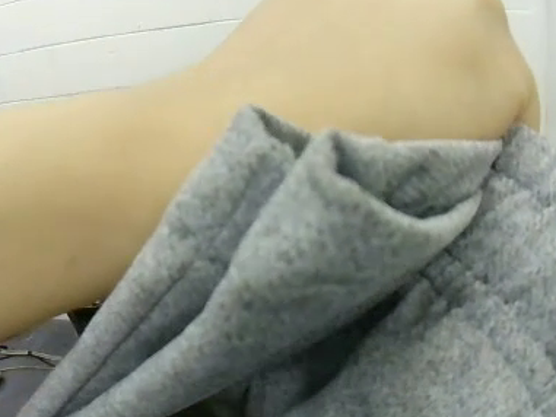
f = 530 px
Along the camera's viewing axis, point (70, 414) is 0.09 metres out.
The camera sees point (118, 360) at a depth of 0.09 metres.
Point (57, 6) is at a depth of 1.66 metres.
